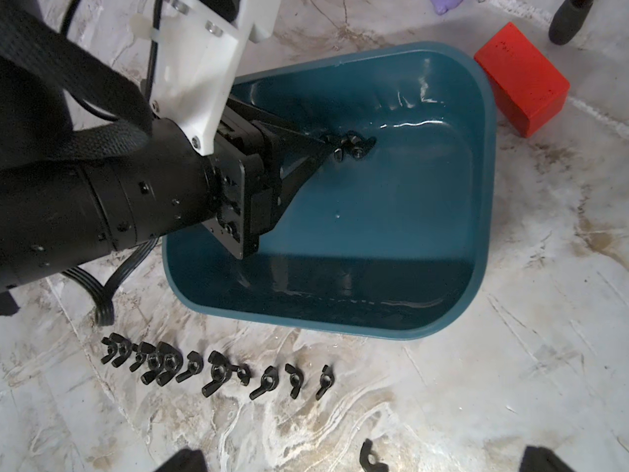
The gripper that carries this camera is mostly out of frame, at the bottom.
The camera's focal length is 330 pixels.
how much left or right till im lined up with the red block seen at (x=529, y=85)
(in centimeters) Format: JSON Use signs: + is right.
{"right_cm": 10.0}

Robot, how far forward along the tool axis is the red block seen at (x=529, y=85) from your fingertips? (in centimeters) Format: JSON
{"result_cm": 17.3}

